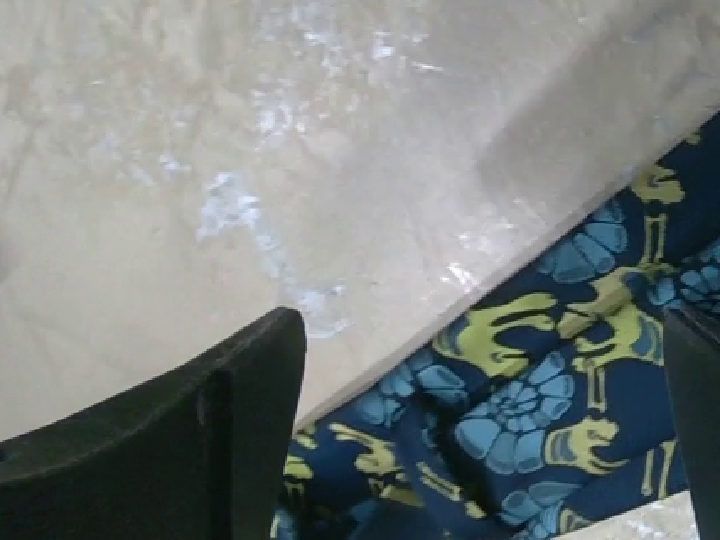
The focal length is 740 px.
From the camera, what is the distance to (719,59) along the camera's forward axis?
0.428 feet

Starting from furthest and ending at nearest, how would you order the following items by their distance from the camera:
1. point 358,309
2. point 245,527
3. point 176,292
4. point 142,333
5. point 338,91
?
1. point 142,333
2. point 176,292
3. point 358,309
4. point 338,91
5. point 245,527

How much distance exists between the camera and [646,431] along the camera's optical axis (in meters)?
0.165

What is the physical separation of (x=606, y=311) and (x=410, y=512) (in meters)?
0.098

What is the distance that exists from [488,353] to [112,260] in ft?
0.488

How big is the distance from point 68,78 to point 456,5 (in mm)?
141

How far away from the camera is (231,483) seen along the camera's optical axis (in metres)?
0.115

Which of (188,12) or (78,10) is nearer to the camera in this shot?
(188,12)

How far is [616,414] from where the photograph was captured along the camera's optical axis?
166 mm

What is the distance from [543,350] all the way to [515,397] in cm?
1.6

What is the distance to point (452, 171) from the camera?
0.177 metres

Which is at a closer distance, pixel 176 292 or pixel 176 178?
pixel 176 178

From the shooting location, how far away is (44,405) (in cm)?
35.1

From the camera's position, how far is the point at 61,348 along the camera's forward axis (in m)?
0.321

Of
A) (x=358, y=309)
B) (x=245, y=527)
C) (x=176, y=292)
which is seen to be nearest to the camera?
(x=245, y=527)

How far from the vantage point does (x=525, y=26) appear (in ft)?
0.495

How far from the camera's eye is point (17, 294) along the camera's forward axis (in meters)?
0.322

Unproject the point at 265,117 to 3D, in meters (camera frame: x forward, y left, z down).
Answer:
(0.205, 0.025, -0.041)

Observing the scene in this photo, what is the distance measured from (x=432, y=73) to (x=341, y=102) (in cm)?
2.8

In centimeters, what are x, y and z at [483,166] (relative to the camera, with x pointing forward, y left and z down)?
(17.1, -2.9, -2.5)

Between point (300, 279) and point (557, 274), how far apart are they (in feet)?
0.279

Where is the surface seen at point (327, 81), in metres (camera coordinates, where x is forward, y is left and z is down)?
(0.188, 0.008, -0.047)

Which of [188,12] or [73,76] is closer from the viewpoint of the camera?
[188,12]
